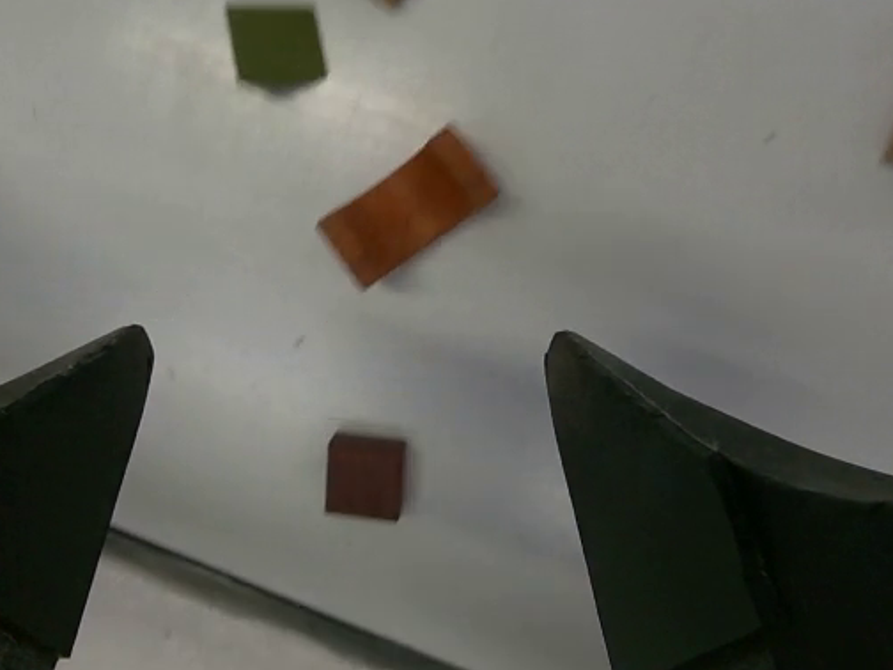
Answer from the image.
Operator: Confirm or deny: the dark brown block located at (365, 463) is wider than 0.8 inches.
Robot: Yes.
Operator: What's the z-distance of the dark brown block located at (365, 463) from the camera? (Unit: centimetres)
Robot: 27.8 centimetres.
